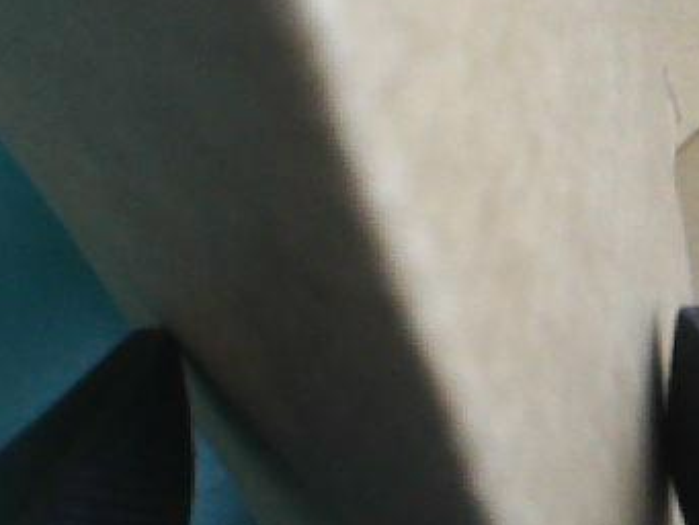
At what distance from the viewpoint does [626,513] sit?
110mm

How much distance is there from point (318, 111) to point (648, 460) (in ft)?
0.238

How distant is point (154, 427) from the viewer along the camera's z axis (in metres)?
0.108

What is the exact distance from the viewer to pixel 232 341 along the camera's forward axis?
0.102 m

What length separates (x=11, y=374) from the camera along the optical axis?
0.840 feet

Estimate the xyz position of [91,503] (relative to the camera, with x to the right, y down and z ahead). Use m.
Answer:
(-0.022, 0.020, 0.093)

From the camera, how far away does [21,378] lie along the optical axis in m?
0.257

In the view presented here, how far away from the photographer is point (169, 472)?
0.373 ft

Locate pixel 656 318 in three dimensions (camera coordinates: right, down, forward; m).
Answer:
(0.037, 0.007, 0.122)

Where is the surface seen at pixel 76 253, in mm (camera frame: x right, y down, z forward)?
(-67, -3, 259)

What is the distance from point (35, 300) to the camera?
0.257 metres

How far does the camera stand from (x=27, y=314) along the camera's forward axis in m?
0.256

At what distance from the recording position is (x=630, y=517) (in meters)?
0.110
